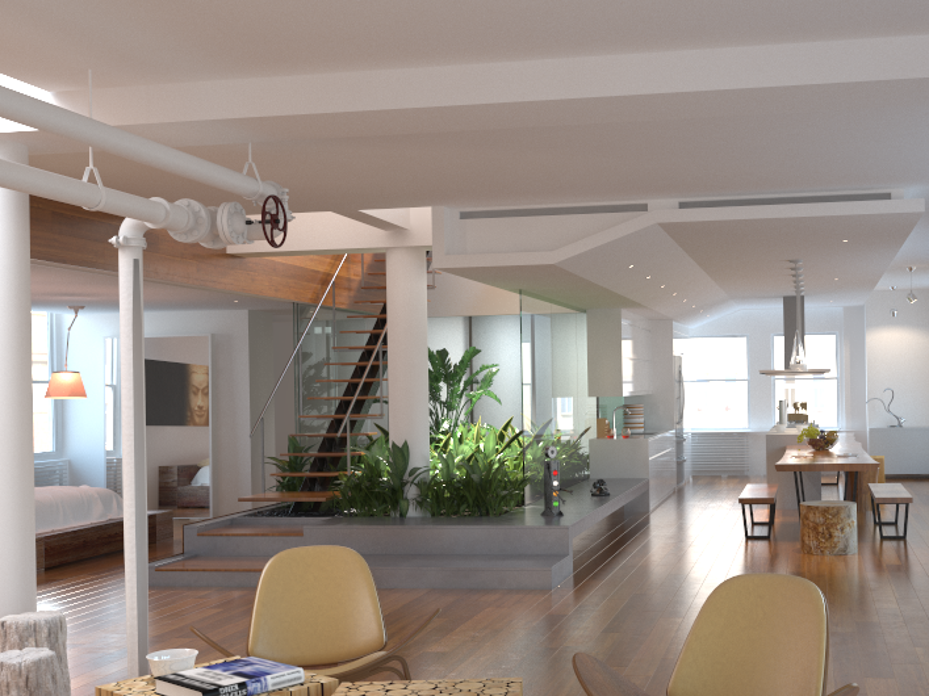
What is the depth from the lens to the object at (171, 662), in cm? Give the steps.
Opposite edges: (148, 665), (198, 653)
Real size parallel to the image plane ≈ 15.8 cm
Size in pixels = sqrt((198 - 148)^2 + (665 - 653)^2) = 51 px
Focal length ≈ 1170 px
Distance = focal length * real size / size in pixels = 1170 * 15.8 / 51 = 362.5 cm
